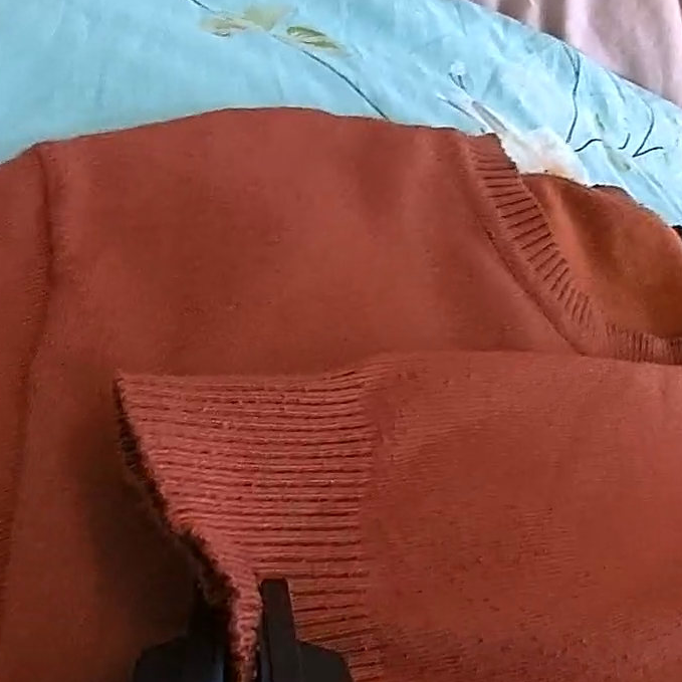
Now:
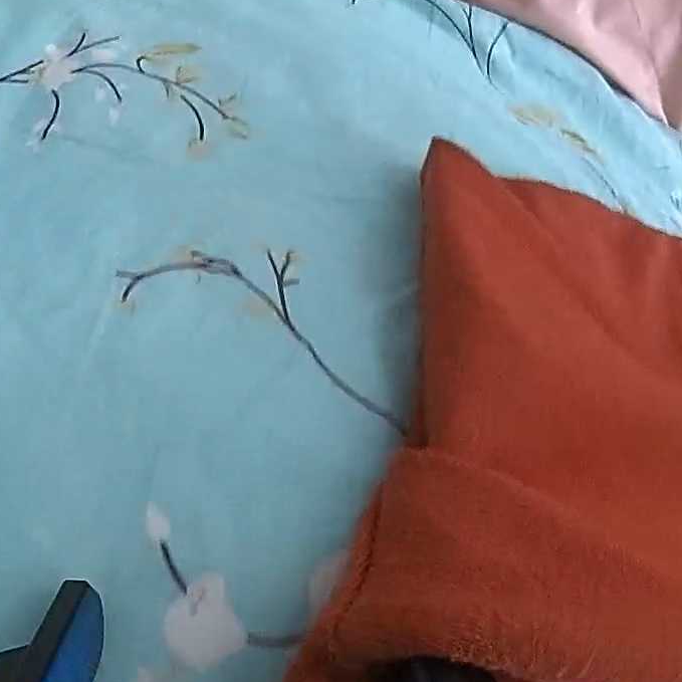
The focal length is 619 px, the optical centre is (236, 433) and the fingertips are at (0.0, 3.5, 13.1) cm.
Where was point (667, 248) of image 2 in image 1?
[432, 147]
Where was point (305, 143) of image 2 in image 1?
out of view
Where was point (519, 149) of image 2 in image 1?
[212, 71]
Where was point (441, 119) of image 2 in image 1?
[90, 68]
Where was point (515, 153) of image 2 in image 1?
[205, 79]
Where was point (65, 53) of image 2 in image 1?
out of view
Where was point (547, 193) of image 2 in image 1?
[237, 124]
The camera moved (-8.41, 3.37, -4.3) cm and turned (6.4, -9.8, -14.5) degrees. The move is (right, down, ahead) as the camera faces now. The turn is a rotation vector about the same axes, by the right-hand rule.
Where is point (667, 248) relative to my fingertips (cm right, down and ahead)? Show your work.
Match in image 1: (432, 147)
Lens distortion: too large to triangulate
Depth by eye ~ 23.6 cm
Right of the camera ~ 20.9 cm
Down from the camera ~ -8.9 cm
From the fingertips = (right, down, depth) - fingertips = (20.9, -8.9, 23.6) - (0.0, 3.5, 13.1) = (20.9, -12.4, 10.5) cm
If I closed now, would that point be between the fingertips? no
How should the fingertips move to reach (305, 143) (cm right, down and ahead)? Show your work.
Match in image 1: out of view, so can't triangulate
Depth by eye ~ 22.3 cm
Right of the camera ~ 2.7 cm
Down from the camera ~ -11.4 cm
From the fingertips = (right, down, depth) - fingertips = (2.7, -11.4, 22.3) - (0.0, 3.5, 13.1) = (2.7, -14.9, 9.2) cm
If I closed now, would that point be between the fingertips? no
